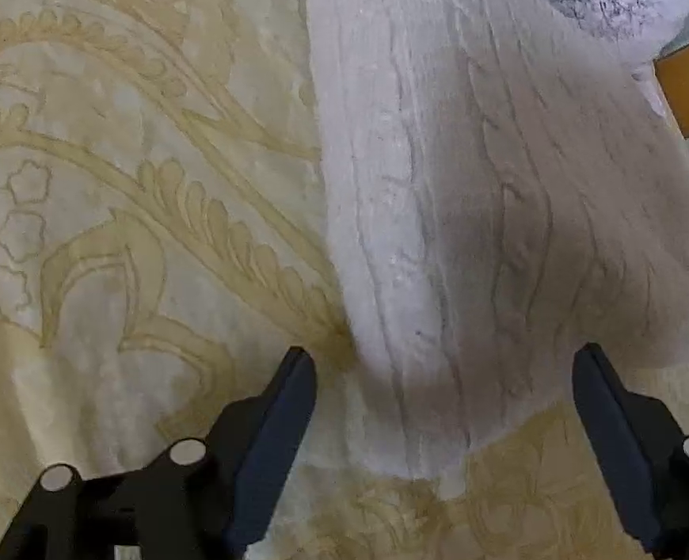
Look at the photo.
Distance of the spot at (198,75) from the lens? I need it in cm.
13.4
Report the depth value at the spot at (274,413). I need it in cm.
9.4
What distance is the spot at (609,443) from the camera at? I need it in cm.
8.4
Length of the straight line joining the spot at (274,413) and the spot at (609,443)? I need it in cm.
6.8
In this image, which is closer: the spot at (646,417) or the spot at (358,381)?
spot at (646,417)
depth from camera for the spot at (306,41)
I need it in cm.
16.2
What's the depth of the spot at (94,249) in this frame? I need it in cm.
10.6
how far the spot at (358,381) from the spot at (646,417)
I need it in cm.
8.0
